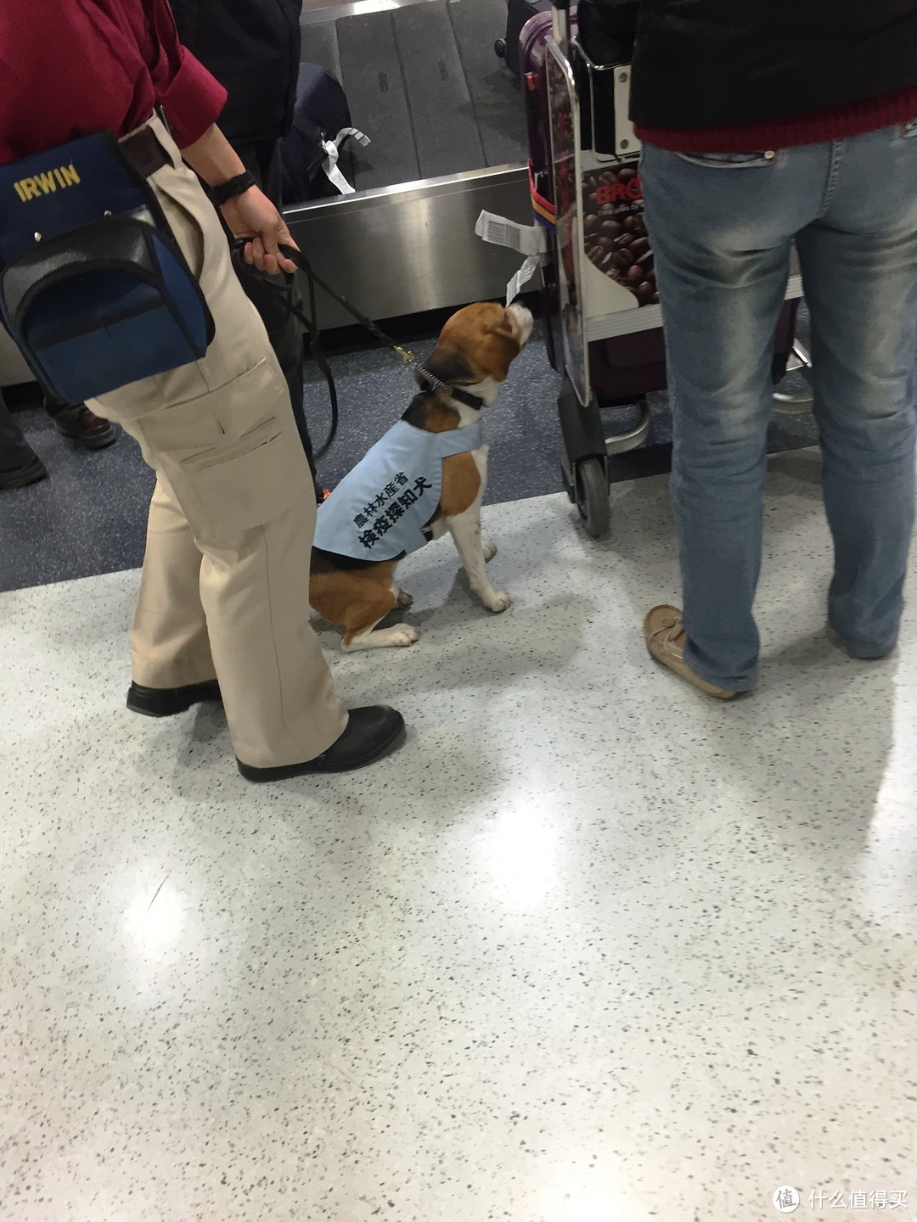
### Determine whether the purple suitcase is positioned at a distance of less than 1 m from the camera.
No.

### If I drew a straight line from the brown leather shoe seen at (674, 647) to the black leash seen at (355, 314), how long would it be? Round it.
0.8 m.

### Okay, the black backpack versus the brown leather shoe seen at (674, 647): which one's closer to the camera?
The brown leather shoe.

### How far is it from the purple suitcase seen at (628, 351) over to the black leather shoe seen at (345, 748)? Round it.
0.9 m.

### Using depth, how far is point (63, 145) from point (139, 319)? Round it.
0.2 m.

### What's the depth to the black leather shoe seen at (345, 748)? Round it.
1.8 m.

